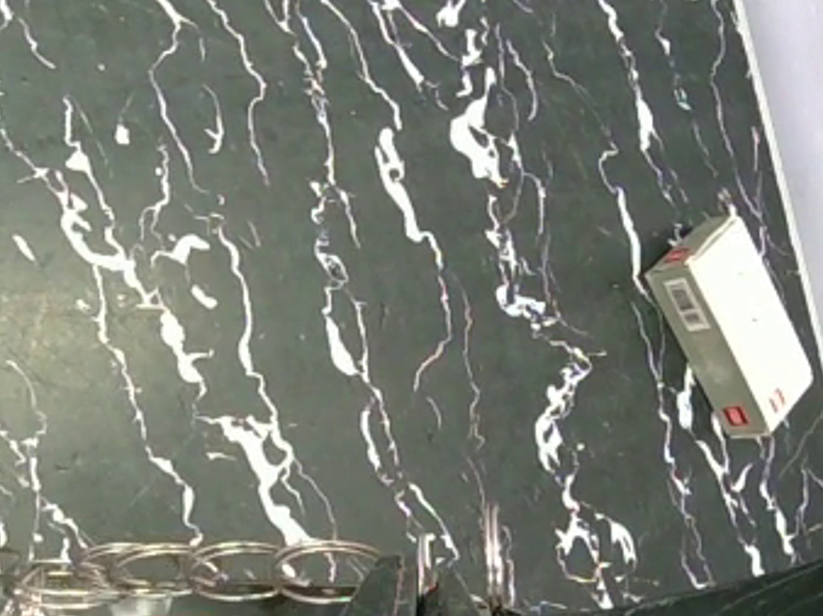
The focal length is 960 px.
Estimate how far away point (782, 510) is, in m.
0.598
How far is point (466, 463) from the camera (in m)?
0.455
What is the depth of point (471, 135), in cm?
46.4
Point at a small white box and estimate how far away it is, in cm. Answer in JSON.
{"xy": [717, 293], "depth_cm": 51.5}
